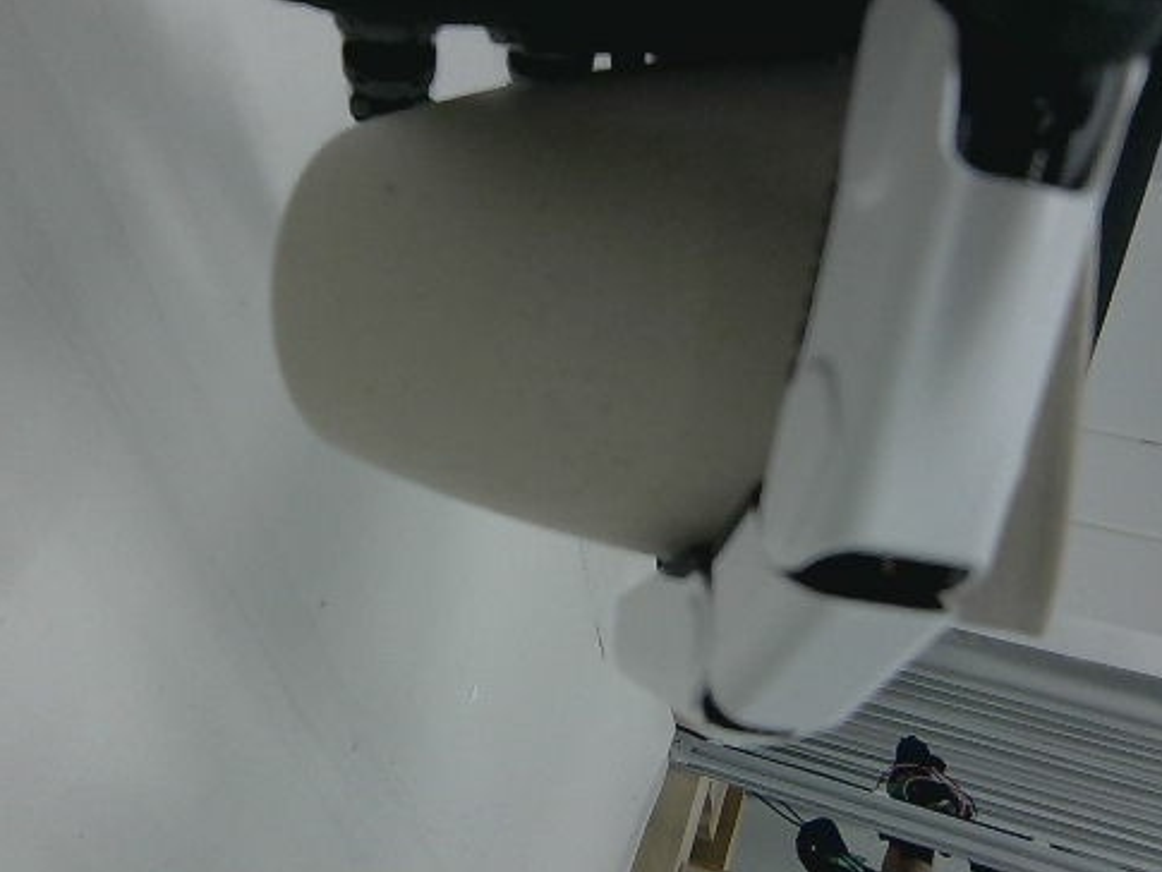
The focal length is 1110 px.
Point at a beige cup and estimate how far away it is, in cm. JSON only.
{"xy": [545, 329], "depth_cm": 11.9}
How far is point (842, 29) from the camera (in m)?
0.10
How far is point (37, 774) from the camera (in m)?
0.30
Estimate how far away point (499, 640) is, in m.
0.62
